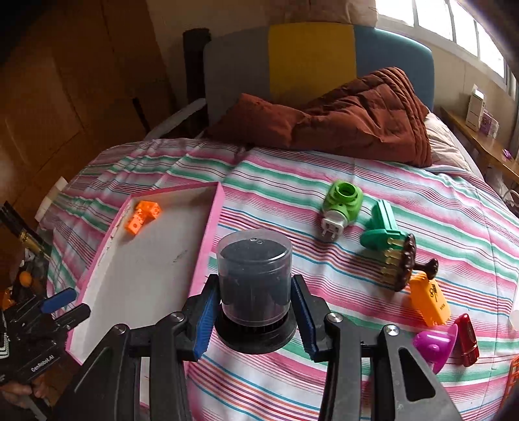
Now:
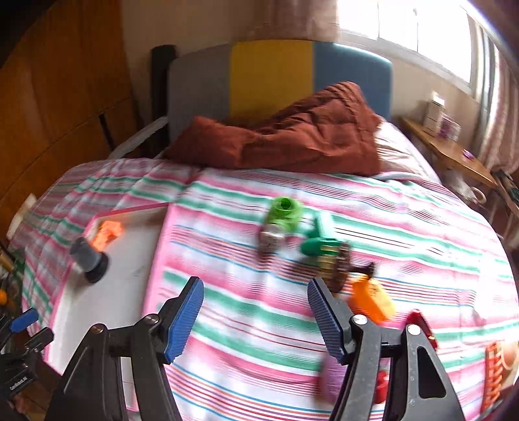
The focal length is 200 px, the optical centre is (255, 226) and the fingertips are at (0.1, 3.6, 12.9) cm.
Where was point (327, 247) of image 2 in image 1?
[393, 240]
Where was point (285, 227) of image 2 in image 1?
[345, 215]
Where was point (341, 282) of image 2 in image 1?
[405, 280]
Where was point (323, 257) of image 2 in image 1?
[389, 251]
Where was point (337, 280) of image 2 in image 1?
[401, 278]
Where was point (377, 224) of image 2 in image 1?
[432, 220]
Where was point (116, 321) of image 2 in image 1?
[153, 310]
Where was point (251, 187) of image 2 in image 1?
[305, 169]
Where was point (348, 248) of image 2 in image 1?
[412, 243]
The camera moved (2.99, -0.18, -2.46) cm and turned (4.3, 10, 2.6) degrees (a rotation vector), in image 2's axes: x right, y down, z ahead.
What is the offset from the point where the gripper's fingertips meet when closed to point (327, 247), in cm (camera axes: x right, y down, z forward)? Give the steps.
Match in image 1: (393, 240)
Lens distortion: too large to triangulate
Depth by eye ≈ 22.4 cm
Right of the camera ≈ 8.6 cm
Down from the camera ≈ 2.5 cm
Offset = (right, down, depth) − fingertips = (8.6, 2.5, 22.4) − (0.1, 3.6, 12.9) = (8.5, -1.1, 9.5) cm
Would closing now pinch that exact spot? no
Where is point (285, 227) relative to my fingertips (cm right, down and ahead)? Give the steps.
Match in image 1: (345, 215)
Lens distortion: too large to triangulate
Depth by eye ≈ 26.3 cm
Right of the camera = (x − centre x) × depth / focal length = (285 − 255) × 26.3 / 200 = 3.9 cm
Down from the camera = (y − centre y) × depth / focal length = (227 − 226) × 26.3 / 200 = 0.1 cm
Offset = (right, down, depth) − fingertips = (3.9, 0.1, 26.3) − (0.1, 3.6, 12.9) = (3.8, -3.5, 13.4) cm
Would closing now pinch that exact spot? no
